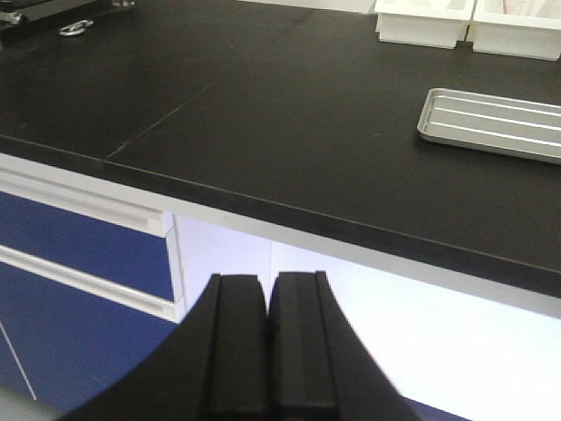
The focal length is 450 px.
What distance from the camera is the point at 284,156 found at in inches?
17.99

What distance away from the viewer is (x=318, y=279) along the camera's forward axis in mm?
110

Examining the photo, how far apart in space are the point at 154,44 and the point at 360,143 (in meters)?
0.46

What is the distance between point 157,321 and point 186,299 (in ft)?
0.18

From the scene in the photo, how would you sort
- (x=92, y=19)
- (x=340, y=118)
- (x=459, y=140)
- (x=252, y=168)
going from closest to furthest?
1. (x=252, y=168)
2. (x=459, y=140)
3. (x=340, y=118)
4. (x=92, y=19)

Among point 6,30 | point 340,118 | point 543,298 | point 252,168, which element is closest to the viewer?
point 543,298

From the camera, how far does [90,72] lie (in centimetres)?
64.2

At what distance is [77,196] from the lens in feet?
1.73

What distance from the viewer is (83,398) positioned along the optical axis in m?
0.88

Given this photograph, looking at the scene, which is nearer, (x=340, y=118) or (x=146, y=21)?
(x=340, y=118)

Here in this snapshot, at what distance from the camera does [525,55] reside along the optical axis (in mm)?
729

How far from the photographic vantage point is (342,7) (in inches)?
38.56

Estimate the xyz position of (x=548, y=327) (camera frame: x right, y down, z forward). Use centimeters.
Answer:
(40.8, 17.7, 70.1)

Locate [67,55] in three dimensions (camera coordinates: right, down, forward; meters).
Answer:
(-0.339, -0.246, 0.696)

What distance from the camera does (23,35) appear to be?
0.76 meters

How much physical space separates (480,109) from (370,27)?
15.56 inches

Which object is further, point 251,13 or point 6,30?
point 251,13

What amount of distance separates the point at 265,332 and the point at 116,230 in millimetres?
485

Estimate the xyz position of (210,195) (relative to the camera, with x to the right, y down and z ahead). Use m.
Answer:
(-0.065, -0.014, 0.418)

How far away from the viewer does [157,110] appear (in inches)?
21.33

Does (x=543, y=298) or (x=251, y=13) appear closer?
(x=543, y=298)

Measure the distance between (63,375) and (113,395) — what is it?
886mm

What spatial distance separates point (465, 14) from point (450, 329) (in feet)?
1.70
